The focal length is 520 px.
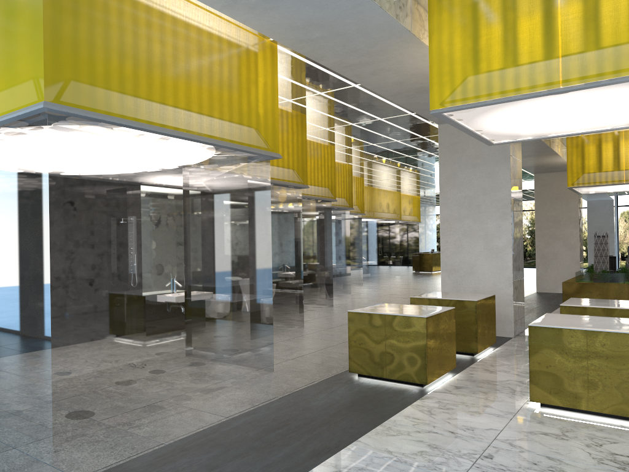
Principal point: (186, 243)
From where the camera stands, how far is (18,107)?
20.5 feet

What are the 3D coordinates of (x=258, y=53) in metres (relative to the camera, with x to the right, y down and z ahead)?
(1.25, -3.29, 9.07)

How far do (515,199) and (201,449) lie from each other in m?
11.2

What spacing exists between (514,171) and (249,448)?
1093 centimetres

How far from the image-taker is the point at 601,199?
128 feet

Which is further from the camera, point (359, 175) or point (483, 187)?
point (359, 175)

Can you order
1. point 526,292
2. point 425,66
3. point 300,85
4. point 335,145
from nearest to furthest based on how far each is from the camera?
point 425,66 < point 300,85 < point 335,145 < point 526,292

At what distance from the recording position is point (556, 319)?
7.58 m

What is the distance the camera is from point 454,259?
13404mm

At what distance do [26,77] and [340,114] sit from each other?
10536 millimetres

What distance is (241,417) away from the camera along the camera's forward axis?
22.9ft

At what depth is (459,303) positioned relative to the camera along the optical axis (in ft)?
34.5

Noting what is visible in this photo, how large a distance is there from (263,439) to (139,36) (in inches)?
211

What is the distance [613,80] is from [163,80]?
17.9 ft

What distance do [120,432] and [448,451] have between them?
3.77m

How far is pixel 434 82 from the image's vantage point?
7.42m

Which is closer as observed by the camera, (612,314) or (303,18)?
(303,18)

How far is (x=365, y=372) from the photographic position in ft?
28.7

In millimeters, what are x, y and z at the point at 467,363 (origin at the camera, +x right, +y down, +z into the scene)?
(5307, 2263, 9930)

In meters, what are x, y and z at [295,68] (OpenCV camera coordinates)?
(2.23, -3.59, 10.74)

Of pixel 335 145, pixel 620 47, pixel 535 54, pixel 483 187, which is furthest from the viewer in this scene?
pixel 335 145

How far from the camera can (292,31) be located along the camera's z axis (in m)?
7.54

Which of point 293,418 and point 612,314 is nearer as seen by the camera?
point 293,418
